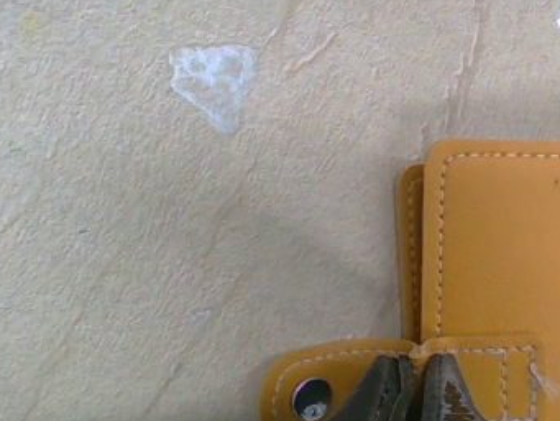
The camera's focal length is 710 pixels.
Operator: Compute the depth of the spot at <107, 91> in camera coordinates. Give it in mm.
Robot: 144 mm
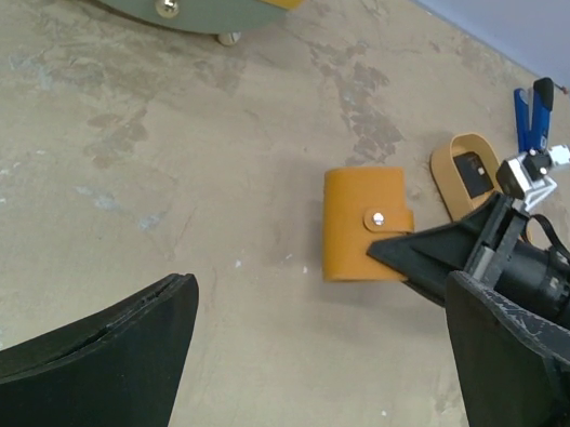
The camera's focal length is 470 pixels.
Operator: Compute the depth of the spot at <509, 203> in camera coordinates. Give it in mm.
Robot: 365 mm
